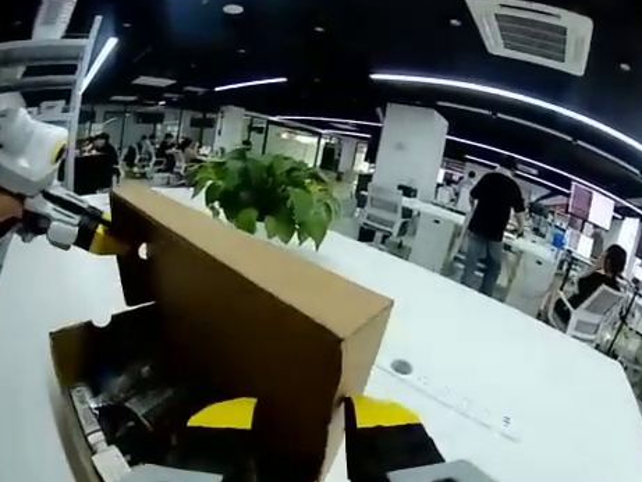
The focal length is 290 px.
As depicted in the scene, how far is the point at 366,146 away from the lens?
5888 mm

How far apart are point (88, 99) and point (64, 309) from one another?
7007 millimetres

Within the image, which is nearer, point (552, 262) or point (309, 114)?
point (552, 262)

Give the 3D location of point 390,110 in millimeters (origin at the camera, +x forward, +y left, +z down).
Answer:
(5448, -1429, -2661)

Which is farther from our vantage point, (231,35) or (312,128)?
(312,128)

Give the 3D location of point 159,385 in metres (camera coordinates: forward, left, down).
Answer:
(0.256, 0.176, 0.155)

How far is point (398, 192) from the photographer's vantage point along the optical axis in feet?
10.79

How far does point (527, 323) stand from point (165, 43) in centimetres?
532.9

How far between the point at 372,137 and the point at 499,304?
5.55 m

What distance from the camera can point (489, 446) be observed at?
285mm

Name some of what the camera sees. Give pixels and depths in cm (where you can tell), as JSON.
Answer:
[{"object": "white tabletop", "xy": [524, 478]}, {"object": "potted plant", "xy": [266, 191], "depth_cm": 63.2}]

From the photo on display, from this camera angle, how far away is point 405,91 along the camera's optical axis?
4689mm

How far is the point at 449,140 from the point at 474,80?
2.61m

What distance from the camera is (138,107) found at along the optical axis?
17.147 ft

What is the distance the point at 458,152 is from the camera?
18.479 ft

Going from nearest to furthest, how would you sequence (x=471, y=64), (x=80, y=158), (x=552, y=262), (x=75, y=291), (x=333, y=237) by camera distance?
(x=75, y=291) → (x=333, y=237) → (x=80, y=158) → (x=552, y=262) → (x=471, y=64)

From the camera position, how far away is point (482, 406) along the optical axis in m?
0.37

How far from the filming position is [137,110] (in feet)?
17.13
